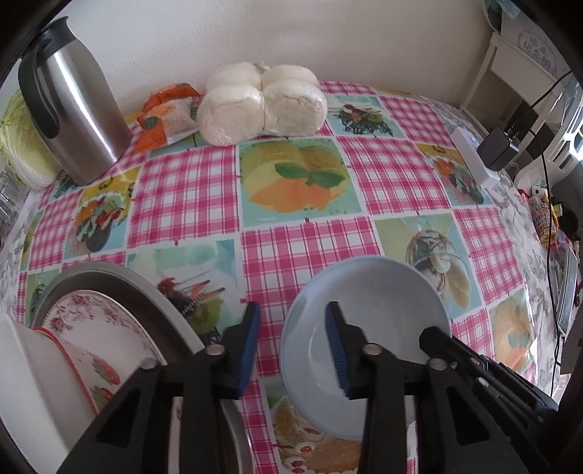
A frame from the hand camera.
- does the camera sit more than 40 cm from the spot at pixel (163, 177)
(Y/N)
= N.
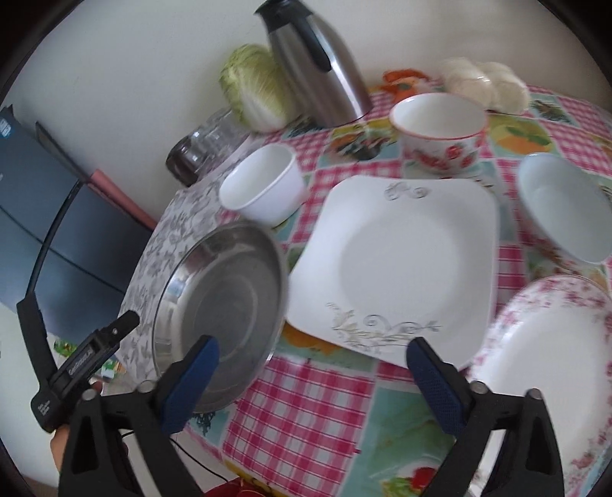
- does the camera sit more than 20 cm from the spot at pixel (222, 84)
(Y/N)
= Y.
